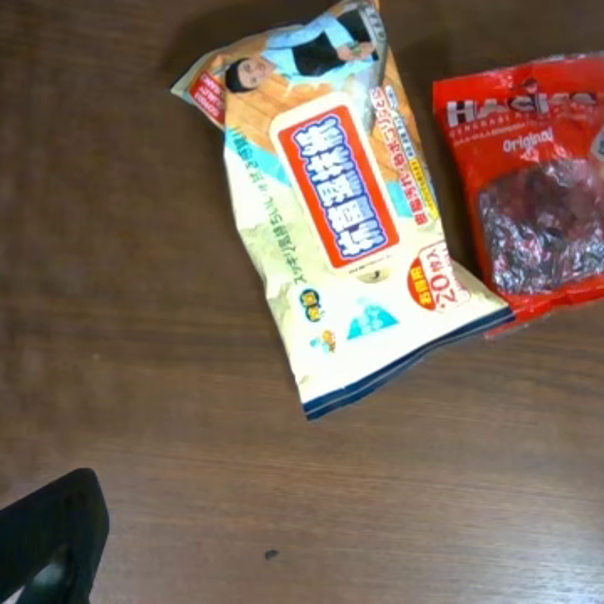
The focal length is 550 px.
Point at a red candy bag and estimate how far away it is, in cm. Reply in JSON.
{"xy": [522, 114], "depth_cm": 32.1}
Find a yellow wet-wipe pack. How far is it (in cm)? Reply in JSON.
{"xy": [373, 299], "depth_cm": 32.0}
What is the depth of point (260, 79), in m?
0.293
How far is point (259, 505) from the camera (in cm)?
33.9
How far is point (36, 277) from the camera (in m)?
0.329
